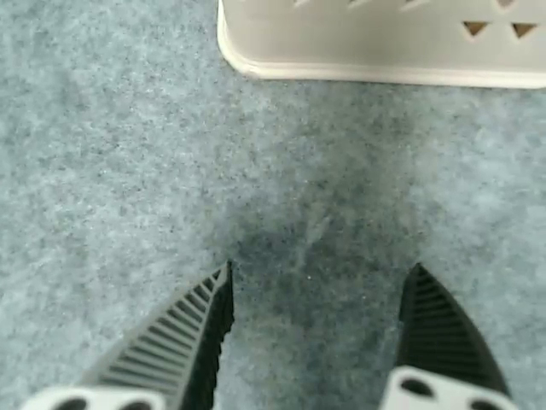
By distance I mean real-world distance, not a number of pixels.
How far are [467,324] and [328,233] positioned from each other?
0.165ft

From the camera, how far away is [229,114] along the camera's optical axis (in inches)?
5.24

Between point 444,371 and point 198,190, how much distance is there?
0.088m

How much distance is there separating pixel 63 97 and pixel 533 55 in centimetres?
15.5

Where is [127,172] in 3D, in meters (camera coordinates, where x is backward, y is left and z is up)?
(-0.131, 0.046, 0.010)

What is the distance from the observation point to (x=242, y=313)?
131 mm

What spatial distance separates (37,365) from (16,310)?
1.9 centimetres

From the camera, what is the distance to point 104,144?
131 millimetres

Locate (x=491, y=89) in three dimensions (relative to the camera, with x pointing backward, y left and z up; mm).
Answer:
(-138, -80, 40)

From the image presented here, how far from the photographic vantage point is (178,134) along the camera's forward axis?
5.19 inches

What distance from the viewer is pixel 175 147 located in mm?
132

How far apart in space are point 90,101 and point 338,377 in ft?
0.406

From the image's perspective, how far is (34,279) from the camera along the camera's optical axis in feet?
0.428

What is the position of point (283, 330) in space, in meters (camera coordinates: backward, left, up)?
(-0.130, -0.006, -0.043)

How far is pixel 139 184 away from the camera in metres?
0.131

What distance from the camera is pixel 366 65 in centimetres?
13.3

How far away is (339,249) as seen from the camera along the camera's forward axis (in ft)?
0.435

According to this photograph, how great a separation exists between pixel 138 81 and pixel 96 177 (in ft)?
0.115
